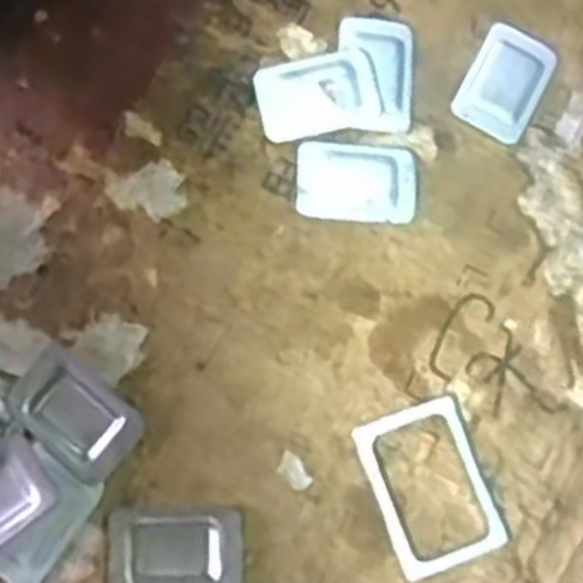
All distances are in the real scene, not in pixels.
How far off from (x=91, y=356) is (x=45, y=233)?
1.69 inches

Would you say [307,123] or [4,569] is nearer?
[4,569]

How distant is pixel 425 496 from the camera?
33.4 cm

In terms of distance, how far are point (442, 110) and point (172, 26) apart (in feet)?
0.321

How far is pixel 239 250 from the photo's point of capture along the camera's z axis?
33.6cm

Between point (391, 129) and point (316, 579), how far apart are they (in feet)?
0.484

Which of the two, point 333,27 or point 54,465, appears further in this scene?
point 333,27

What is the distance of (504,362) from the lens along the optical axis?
34.5 cm

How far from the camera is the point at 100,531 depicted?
12.51 inches

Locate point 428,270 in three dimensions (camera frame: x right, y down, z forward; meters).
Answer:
(0.045, -0.007, 0.348)

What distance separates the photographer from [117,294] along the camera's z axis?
32.9 centimetres

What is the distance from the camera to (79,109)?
1.107 feet

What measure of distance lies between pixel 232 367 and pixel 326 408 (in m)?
0.033

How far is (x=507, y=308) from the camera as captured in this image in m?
0.348

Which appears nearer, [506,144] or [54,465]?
[54,465]

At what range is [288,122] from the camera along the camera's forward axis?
1.124 feet

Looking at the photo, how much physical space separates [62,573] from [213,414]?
0.217 ft

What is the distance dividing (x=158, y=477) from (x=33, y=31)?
0.509ft

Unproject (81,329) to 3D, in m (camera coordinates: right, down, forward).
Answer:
(-0.067, 0.012, 0.326)

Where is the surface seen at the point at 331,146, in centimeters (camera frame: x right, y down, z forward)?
(1.3, -4.9, 34.4)

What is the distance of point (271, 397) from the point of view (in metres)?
0.330
